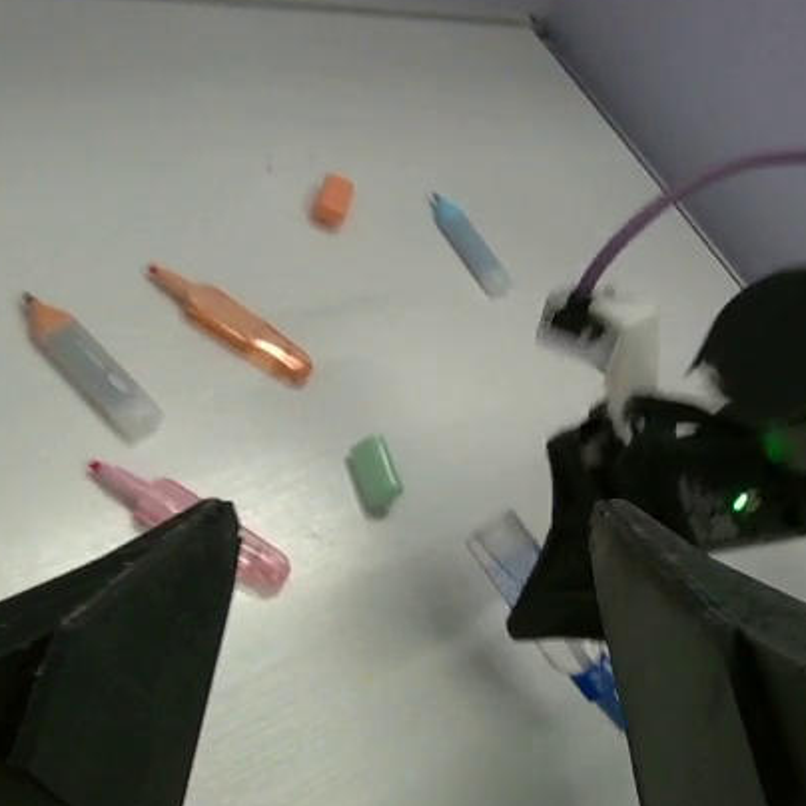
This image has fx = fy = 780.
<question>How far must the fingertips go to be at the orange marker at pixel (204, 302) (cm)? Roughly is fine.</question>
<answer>37</answer>
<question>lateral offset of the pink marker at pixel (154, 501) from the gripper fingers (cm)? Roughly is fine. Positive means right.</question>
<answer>-14</answer>
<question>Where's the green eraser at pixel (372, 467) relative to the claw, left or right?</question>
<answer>left</answer>
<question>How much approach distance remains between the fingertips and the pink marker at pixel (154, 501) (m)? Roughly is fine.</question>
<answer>0.14</answer>
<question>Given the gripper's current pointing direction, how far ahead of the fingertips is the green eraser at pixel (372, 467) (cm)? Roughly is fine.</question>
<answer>20</answer>
